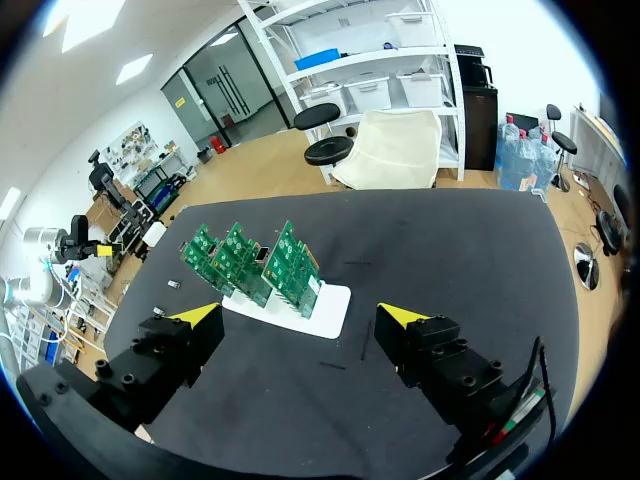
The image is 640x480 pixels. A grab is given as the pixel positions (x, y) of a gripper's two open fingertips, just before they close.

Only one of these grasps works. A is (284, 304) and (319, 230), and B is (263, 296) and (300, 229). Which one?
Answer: B

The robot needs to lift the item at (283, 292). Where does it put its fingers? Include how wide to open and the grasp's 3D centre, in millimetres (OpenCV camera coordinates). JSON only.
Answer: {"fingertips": [[272, 294], [296, 232]], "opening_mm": 78, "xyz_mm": [-22, 28, 214]}

